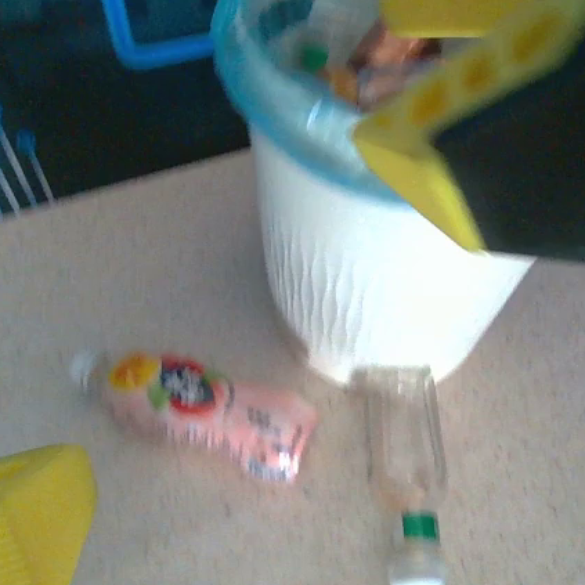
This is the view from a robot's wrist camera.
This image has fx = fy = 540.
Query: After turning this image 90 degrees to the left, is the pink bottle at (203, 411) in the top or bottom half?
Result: bottom
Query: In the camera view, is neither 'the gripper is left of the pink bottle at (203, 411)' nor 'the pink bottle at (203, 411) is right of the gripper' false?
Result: no
